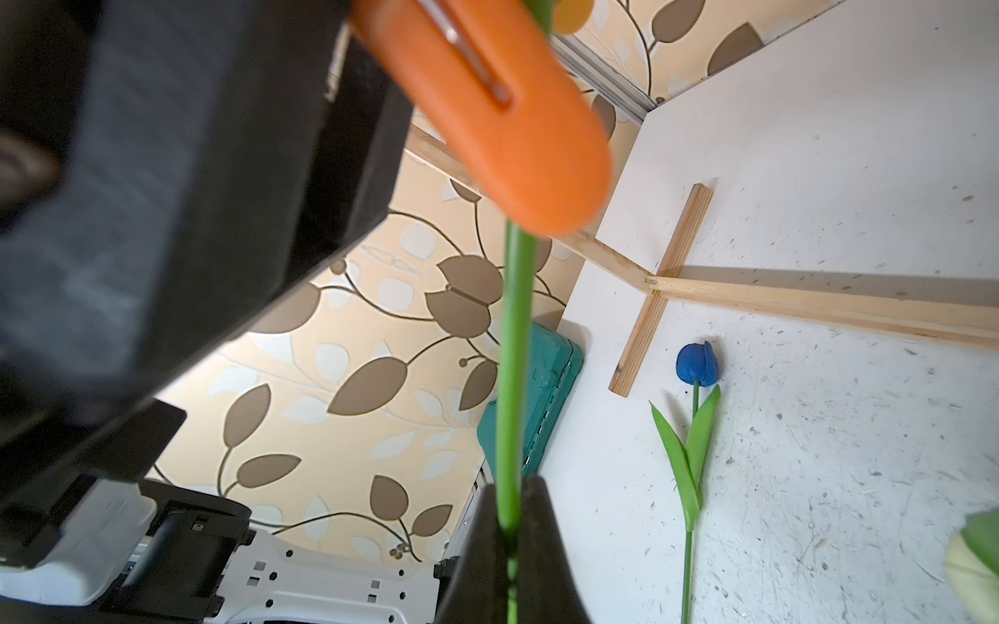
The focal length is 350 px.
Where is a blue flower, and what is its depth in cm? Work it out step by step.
Location: (695, 360)
Opposite edges: (694, 344), (698, 381)
Size in the image = sqrt((698 - 694)^2 + (381 - 344)^2) = 37 px
Real size ≈ 3.4 cm
Depth = focal length * real size / size in the image = 350 * 3.4 / 37 = 32.2 cm
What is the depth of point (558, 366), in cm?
54.1
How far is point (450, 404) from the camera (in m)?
0.699
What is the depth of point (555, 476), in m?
0.514
